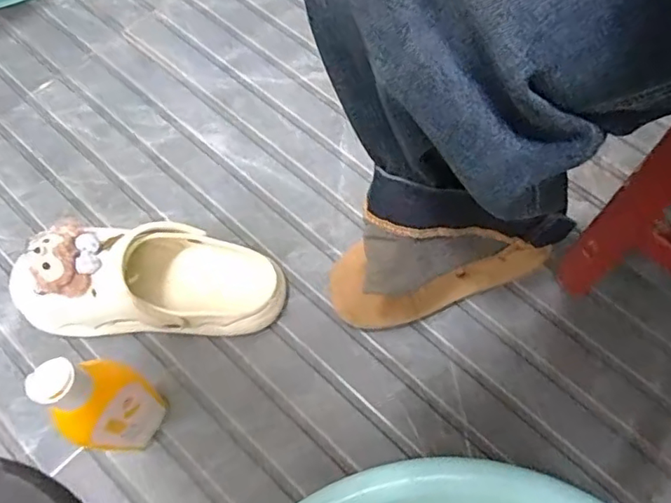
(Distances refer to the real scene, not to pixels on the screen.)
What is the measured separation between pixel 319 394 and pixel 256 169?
0.277m

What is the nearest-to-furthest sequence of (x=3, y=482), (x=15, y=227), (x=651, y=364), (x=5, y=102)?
(x=3, y=482)
(x=651, y=364)
(x=15, y=227)
(x=5, y=102)

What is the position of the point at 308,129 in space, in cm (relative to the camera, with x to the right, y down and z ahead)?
(-3.4, -14.9, 67.5)

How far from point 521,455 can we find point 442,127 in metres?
0.377

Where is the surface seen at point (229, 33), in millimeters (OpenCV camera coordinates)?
(-143, -294, 743)

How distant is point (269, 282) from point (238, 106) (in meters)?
0.261

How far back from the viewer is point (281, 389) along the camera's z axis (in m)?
0.540

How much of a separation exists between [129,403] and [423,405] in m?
0.268

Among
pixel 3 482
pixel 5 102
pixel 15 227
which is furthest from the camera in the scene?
pixel 5 102

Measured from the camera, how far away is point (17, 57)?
72.3cm

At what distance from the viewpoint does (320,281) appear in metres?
0.581

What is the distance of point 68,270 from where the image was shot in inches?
19.62

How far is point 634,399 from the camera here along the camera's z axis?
54.9 cm

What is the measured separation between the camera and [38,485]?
1.593 ft

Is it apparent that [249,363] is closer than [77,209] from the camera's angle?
Yes

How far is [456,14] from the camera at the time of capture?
204 mm

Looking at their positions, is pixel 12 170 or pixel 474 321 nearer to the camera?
pixel 474 321

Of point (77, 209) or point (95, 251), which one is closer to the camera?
point (95, 251)

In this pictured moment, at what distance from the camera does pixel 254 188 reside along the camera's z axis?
25.42 inches

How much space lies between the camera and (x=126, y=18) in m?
0.759

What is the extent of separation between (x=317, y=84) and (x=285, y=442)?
1.433ft

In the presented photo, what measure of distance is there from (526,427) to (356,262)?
0.736 ft

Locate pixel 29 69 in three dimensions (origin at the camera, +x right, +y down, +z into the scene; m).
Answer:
(-0.399, -0.238, 0.718)
